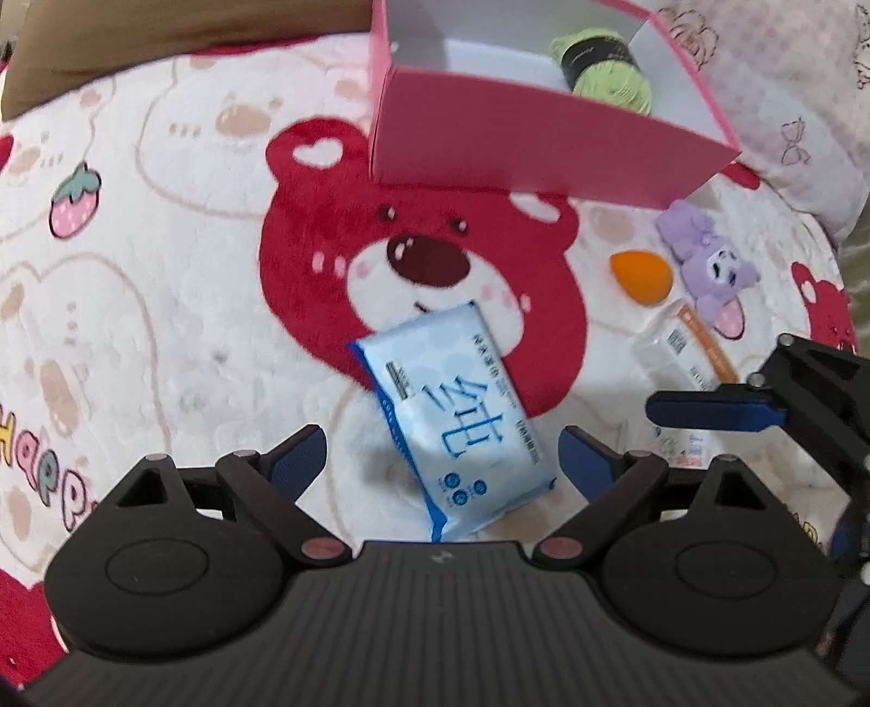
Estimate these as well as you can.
Input: A sideways reach starts at the purple plush toy at (x=706, y=267) and ends at the blue tissue pack at (x=454, y=419). Which image direction is that, right or left?
[a] right
[b] left
Output: [b]
Input: If a short strip of tape had to go all the way around its width, which is it more likely to reach around, the orange makeup sponge at (x=639, y=274) or the blue tissue pack at (x=454, y=419)?
[a] the blue tissue pack
[b] the orange makeup sponge
Output: [b]
Input: Reading the scene right to left like a line of text, which comes first, the orange makeup sponge at (x=639, y=274) or the blue tissue pack at (x=454, y=419)?
[a] the blue tissue pack
[b] the orange makeup sponge
Output: [b]
